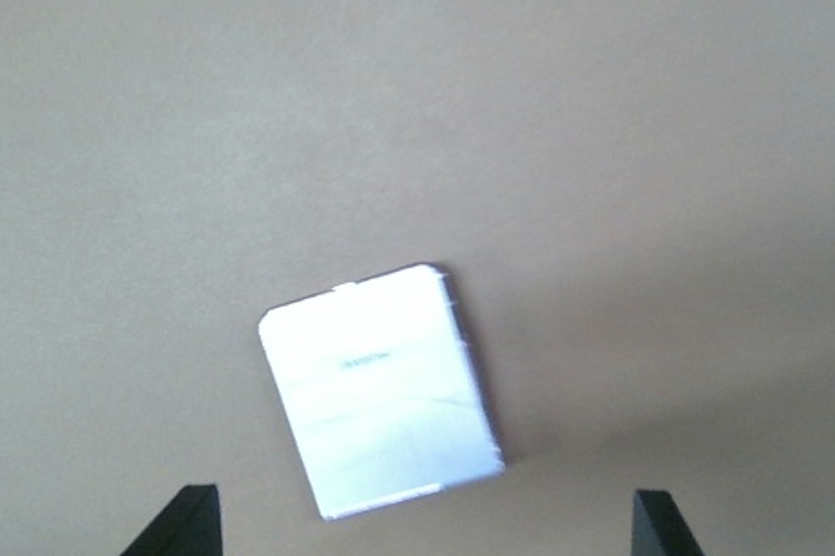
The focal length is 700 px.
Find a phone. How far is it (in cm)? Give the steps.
Location: (383, 388)
Opposite edges: (346, 283), (414, 497)
Size in pixels = √((414 − 346)² + (497 − 283)²) = 225 px
Real size ≈ 9.1 cm
Depth = focal length × real size / size in pixels = 700 × 9.1 / 225 = 28.3 cm
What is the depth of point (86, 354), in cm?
29.2
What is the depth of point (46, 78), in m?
0.289
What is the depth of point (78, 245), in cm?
29.1
